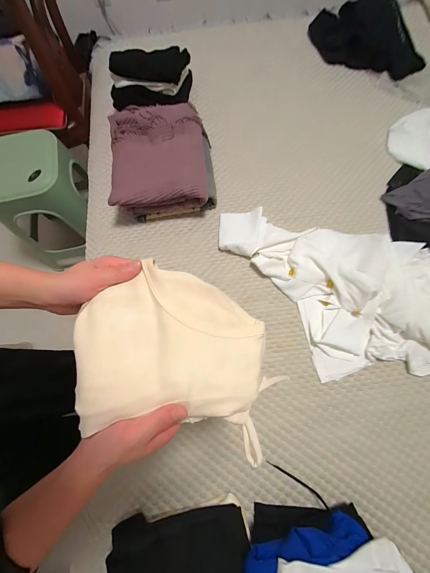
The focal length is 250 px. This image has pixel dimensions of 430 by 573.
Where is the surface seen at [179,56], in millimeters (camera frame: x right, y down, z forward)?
(-105, -677, 748)

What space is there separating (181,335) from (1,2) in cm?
175.0

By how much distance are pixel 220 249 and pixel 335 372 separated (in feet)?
1.328

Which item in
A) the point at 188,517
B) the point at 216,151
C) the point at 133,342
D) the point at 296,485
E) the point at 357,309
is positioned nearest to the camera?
the point at 133,342

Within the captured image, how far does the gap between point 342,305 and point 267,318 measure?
183 mm

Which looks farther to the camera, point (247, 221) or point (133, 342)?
point (247, 221)

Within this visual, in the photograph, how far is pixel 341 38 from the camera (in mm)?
852

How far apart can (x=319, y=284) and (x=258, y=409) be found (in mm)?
327

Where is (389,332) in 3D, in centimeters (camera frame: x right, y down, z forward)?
(40.9, 10.9, 55.8)

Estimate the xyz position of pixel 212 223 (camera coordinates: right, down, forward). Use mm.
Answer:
(-7, -175, 692)

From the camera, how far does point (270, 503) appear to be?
0.477m

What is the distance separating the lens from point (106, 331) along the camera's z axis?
0.876 ft

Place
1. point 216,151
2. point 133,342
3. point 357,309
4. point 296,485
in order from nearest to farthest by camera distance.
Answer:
1. point 133,342
2. point 296,485
3. point 357,309
4. point 216,151

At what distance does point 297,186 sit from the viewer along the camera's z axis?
70.9 centimetres

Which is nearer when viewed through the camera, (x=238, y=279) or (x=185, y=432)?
(x=185, y=432)

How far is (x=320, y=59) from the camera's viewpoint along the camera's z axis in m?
0.865

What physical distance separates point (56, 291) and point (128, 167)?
0.466 m

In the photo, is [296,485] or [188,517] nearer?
[188,517]

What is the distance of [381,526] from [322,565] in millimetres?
198

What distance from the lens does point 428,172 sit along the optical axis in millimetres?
677

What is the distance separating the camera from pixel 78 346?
0.259 meters

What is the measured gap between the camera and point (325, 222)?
2.232ft

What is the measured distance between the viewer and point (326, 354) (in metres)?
0.561
